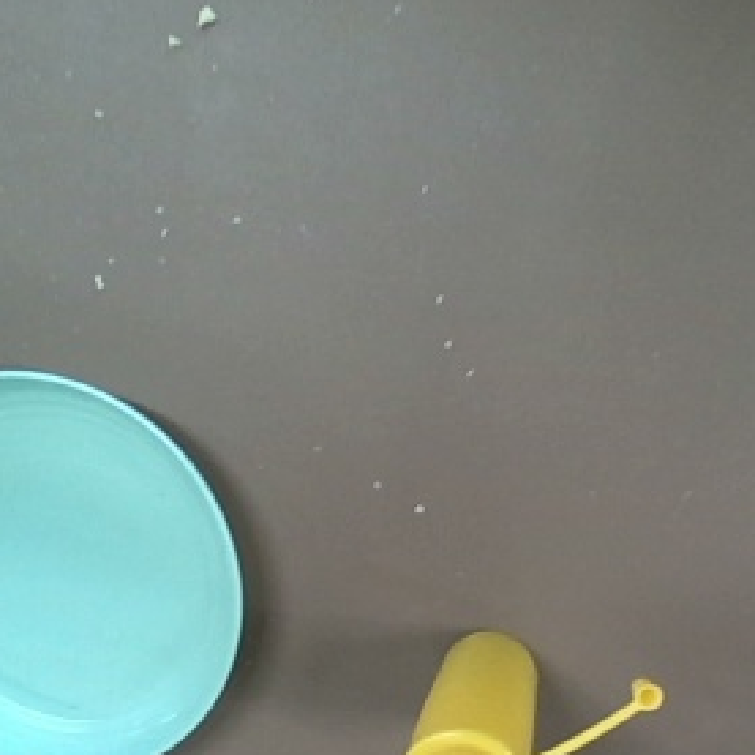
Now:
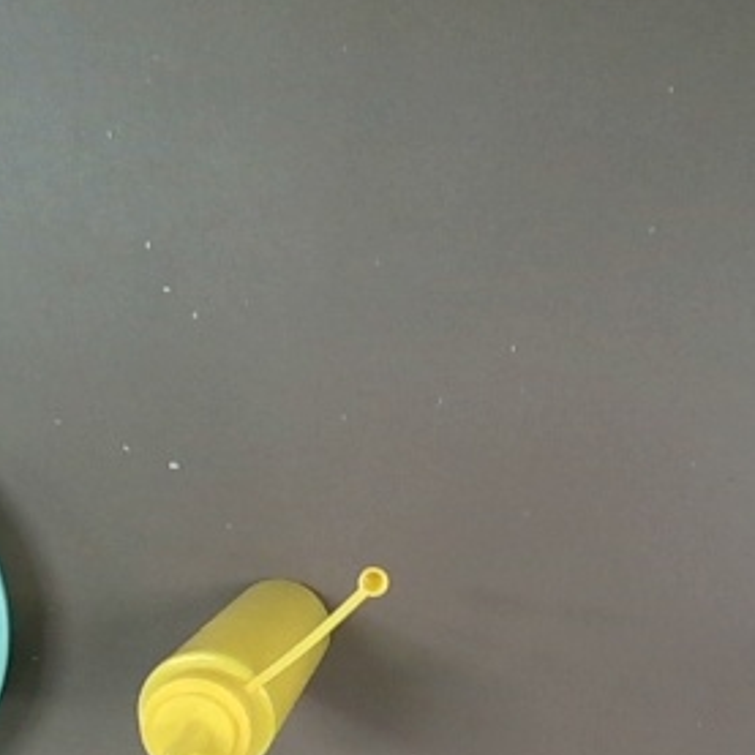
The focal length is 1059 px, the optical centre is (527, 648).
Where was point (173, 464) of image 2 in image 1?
[419, 508]
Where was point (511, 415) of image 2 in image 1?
[752, 519]
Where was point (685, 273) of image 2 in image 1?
out of view
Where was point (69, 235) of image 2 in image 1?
[365, 277]
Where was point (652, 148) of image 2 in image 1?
out of view
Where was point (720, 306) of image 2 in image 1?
out of view
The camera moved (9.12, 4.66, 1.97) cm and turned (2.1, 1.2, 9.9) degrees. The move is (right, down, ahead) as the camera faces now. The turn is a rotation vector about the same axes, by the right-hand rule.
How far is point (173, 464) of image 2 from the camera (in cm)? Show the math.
In image 1: (419, 508)
Lens distortion: small
Corrected for the turn = (419, 508) rotated by (-2.1, -1.2, -9.9) degrees = (378, 569)
Parallax in x = 378 − 173 = 205 px
Pixels from centre = 378 − 527 = -149 px
Depth = (focal length × move right − pixels from centre × move ahead) / parallax = (1059 × 9.12 − (-149) × 1.97) / 205 = (9658.08 − (-293.53)) / 205 = 9951.61 / 205 = 48.5 cm
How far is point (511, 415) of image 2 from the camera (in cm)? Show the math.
In image 1: (752, 519)
Lens distortion: small
Corrected for the turn = (752, 519) rotated by (-2.1, -1.2, -9.9) degrees = (706, 524)
Parallax in x = 706 − 511 = 195 px
Pixels from centre = 706 − 527 = 179 px
Depth = (focal length × move right − pixels from centre × move ahead) / parallax = (1059 × 9.12 − 179 × 1.97) / 195 = (9658.08 − 352.63) / 195 = 9305.45 / 195 = 47.7 cm
